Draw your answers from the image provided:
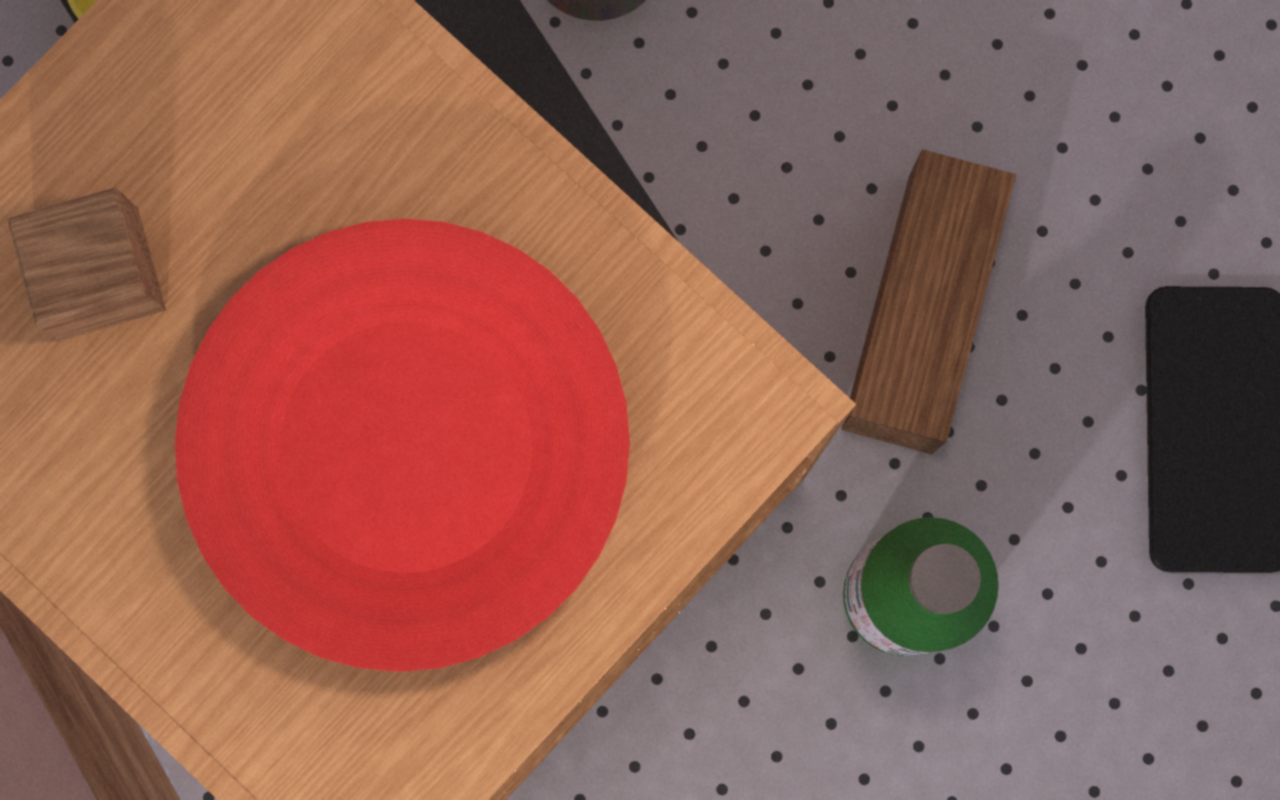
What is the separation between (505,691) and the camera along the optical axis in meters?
0.899

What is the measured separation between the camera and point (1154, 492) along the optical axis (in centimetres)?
122.3

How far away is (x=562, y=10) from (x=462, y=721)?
18.95 inches

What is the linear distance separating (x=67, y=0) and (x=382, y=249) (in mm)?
420

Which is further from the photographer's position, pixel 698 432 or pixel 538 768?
pixel 538 768

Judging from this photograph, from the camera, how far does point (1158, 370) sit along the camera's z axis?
1.230 metres

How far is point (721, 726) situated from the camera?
47.96 inches

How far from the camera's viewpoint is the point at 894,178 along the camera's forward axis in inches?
49.27

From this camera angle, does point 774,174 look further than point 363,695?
Yes

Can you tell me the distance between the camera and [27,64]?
126.2 centimetres

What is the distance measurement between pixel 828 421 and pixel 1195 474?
37.8 cm

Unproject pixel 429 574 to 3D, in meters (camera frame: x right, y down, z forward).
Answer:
(-0.079, 0.065, 0.900)

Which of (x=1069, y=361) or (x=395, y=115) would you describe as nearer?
(x=395, y=115)

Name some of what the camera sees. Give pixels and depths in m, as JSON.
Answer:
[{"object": "cube", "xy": [86, 264], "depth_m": 0.878}, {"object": "plate", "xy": [402, 445], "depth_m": 0.906}]

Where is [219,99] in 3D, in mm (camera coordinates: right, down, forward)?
(-162, -116, 927)

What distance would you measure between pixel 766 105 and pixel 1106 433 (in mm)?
244

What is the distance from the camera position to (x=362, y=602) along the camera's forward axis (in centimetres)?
89.3

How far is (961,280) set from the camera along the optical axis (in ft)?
3.873
